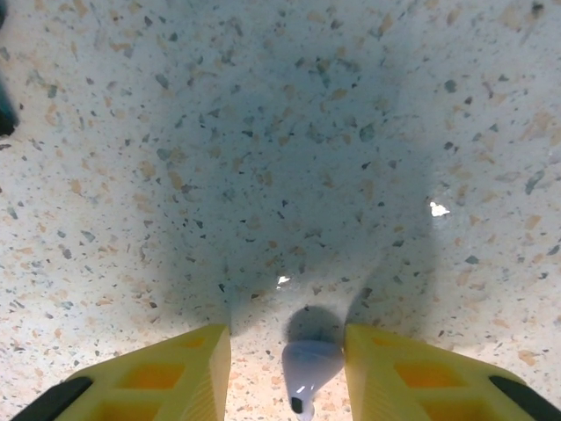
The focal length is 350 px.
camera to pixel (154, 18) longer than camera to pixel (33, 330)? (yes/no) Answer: No
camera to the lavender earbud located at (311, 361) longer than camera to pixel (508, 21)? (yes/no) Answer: Yes
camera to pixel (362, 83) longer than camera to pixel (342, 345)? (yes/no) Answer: No
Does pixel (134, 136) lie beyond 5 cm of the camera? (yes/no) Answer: Yes
